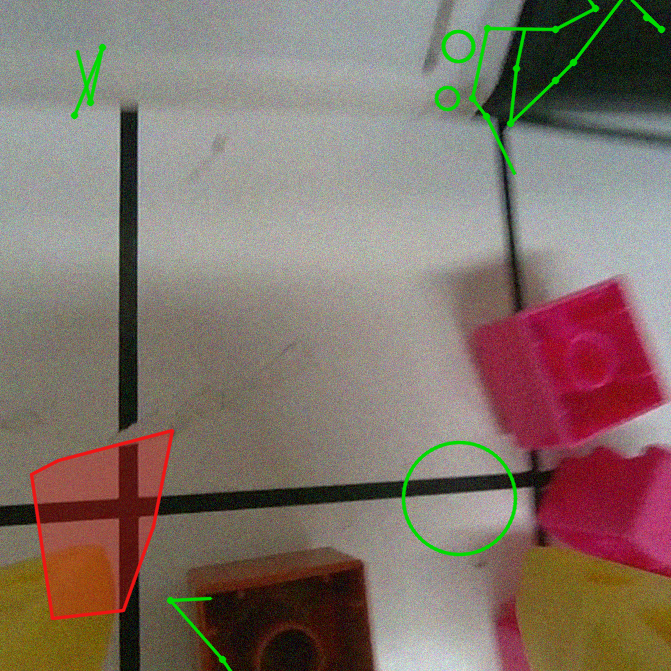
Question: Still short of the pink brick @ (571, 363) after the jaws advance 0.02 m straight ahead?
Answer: Yes

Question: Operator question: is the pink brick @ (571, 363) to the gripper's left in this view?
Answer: No

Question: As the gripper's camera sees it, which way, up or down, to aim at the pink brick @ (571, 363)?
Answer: up

